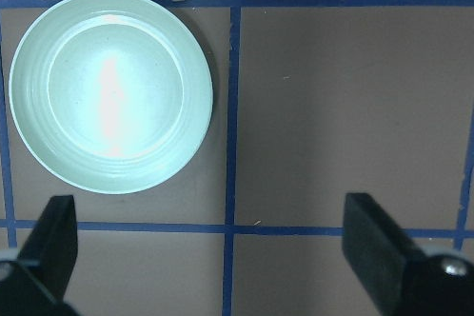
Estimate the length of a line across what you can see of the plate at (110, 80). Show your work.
Real span ≈ 19.5 cm
Edges: (9, 92), (211, 92)
Span in pixels = 211 − 9 = 202 px
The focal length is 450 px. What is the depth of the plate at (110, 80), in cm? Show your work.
Depth = focal length × real span ÷ span in pixels = 450 × 19.5 ÷ 202 = 43.4 cm
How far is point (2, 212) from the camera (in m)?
0.48
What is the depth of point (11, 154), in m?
0.47
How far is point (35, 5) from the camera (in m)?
0.43
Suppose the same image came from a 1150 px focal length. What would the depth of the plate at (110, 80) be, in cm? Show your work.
Depth = focal length × real span ÷ span in pixels = 1150 × 19.5 ÷ 202 = 111.0 cm
